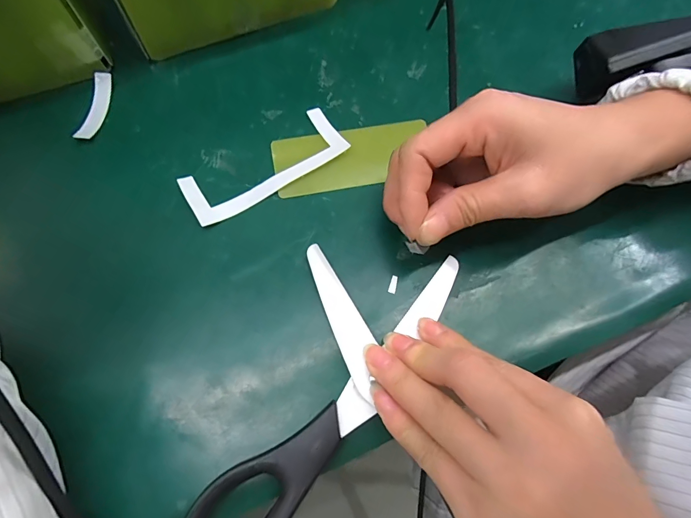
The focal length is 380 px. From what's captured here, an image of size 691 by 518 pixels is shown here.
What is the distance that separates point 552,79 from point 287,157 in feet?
0.602

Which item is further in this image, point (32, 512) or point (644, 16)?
point (644, 16)

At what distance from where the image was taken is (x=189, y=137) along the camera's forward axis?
0.768 feet

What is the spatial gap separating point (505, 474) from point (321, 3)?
29.9 cm

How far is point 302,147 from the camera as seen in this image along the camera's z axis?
9.12 inches

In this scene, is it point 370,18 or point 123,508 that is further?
point 370,18

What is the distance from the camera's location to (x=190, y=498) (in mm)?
168

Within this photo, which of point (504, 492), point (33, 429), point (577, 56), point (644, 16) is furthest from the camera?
point (644, 16)

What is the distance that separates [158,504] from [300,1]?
304 mm

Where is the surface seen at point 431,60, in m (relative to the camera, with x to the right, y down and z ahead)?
(0.058, -0.135, 0.260)

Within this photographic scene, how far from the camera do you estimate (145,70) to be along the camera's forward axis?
252mm

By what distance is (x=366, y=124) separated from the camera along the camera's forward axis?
240 millimetres

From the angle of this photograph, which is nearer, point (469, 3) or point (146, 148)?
point (146, 148)

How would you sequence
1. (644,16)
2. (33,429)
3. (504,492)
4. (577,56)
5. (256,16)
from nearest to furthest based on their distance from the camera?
1. (504,492)
2. (33,429)
3. (577,56)
4. (256,16)
5. (644,16)

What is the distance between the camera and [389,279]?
0.669 feet

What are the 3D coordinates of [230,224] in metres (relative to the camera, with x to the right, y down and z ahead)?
(-0.064, -0.019, 0.213)

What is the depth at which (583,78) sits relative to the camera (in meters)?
0.231

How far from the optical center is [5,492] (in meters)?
0.129

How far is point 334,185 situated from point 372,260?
1.99 inches

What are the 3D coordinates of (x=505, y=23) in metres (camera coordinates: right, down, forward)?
(0.115, -0.169, 0.274)

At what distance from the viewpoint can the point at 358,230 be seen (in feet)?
0.704

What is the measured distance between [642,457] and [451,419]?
0.089 meters

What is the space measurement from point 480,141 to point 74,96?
0.244 meters
